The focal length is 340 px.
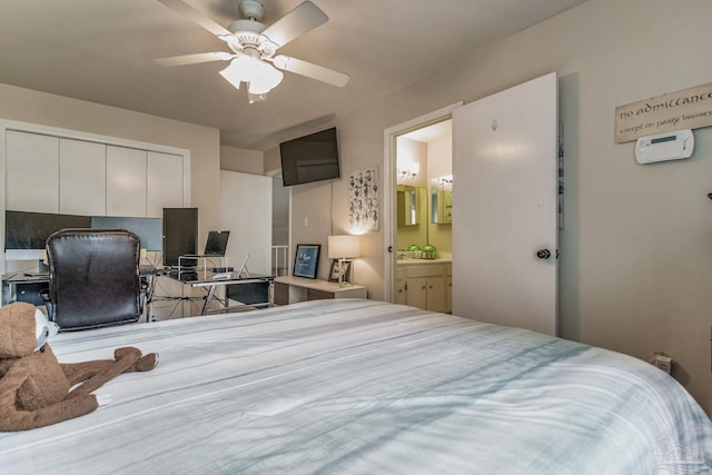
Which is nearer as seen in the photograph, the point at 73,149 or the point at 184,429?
the point at 184,429

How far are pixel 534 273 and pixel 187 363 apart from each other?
196cm

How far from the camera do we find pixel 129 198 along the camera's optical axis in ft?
12.7

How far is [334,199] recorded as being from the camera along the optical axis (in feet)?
13.1

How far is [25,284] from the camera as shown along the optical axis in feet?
8.77

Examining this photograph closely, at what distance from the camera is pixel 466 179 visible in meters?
2.53

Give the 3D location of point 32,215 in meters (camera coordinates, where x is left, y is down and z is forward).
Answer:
(2.86, -0.20, 2.99)

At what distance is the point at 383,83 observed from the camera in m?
3.05

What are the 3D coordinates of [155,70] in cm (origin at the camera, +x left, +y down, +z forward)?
(168, -140, 284)

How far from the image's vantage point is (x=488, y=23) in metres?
2.20

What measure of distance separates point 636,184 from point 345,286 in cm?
243

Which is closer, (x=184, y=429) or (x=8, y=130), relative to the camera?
(x=184, y=429)

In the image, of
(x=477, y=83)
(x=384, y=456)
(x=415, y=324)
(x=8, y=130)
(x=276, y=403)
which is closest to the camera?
(x=384, y=456)

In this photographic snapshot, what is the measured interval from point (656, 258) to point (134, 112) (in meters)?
4.78

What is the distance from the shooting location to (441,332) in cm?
135

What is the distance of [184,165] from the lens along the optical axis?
165 inches

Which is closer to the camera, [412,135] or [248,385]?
[248,385]

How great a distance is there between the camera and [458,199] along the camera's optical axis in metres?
2.60

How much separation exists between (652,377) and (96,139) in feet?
15.4

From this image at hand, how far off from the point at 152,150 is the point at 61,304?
249 cm

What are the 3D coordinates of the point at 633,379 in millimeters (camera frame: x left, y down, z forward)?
(-734, 377, 895)

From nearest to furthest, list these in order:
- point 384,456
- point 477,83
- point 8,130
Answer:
1. point 384,456
2. point 477,83
3. point 8,130

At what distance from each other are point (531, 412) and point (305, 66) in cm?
208
